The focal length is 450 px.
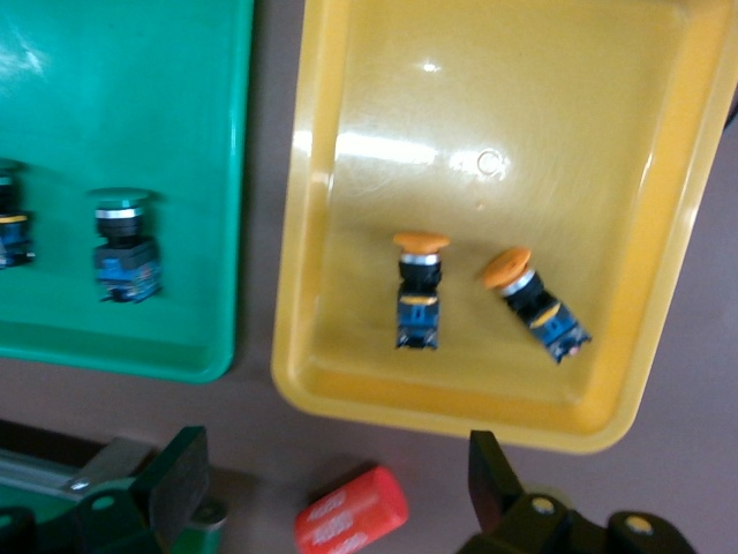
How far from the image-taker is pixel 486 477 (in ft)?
0.408

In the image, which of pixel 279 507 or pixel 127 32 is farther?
pixel 279 507

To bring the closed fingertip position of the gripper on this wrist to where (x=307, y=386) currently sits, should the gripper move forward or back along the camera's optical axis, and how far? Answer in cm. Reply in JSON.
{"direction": "forward", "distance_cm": 17.2}

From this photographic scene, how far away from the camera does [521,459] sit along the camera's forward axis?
35.9cm

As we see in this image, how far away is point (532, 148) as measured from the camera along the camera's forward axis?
30.6 cm

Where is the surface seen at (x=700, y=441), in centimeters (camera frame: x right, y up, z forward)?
(25.8, -12.7, 34.7)

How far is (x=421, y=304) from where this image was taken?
299 millimetres

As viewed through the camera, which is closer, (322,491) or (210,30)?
(210,30)

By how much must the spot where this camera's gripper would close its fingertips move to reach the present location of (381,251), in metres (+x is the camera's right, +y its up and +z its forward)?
(0.018, 0.080, 0.165)

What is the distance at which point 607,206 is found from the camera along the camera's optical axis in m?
0.311

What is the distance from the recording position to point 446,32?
0.293 metres

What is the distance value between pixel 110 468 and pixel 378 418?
0.695 feet

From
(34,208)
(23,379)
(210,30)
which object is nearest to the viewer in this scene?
(210,30)

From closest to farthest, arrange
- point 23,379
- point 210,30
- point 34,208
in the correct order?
point 210,30
point 34,208
point 23,379

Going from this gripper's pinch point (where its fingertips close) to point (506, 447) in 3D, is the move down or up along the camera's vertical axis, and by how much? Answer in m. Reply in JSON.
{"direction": "down", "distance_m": 0.076}

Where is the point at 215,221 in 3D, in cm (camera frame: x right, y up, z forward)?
(-11.6, 4.3, 33.0)

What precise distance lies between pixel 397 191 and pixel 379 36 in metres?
0.103

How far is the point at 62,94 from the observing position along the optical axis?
317 millimetres

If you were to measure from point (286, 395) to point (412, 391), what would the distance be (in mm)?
95

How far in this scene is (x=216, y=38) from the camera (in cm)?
30.3

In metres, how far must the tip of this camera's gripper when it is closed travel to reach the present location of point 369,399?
0.175

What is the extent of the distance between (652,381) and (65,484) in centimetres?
44.1

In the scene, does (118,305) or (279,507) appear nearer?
(118,305)

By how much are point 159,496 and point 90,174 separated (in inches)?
11.60

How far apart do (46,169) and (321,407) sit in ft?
0.890

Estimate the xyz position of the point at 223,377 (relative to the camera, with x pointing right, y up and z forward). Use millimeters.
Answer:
(-120, -80, 359)

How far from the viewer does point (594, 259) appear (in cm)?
32.0
